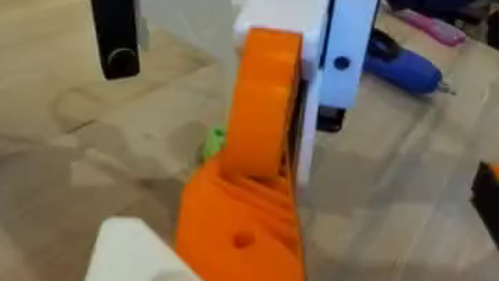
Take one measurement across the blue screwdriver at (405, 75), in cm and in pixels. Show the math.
Physical span ≈ 4.6 cm
Edge pixels: (399, 87), (417, 54)
Apparent span = √((417 − 399)² + (87 − 54)²) = 38 px
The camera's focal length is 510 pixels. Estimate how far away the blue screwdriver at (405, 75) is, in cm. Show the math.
Distance from the camera = focal length × physical span ÷ apparent span = 510 × 4.6 ÷ 38 = 61.7 cm
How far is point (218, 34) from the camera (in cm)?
29.1
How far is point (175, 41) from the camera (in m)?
0.596
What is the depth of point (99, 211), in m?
0.359
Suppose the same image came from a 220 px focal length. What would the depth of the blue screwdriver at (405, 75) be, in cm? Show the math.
Distance from the camera = focal length × physical span ÷ apparent span = 220 × 4.6 ÷ 38 = 26.6 cm
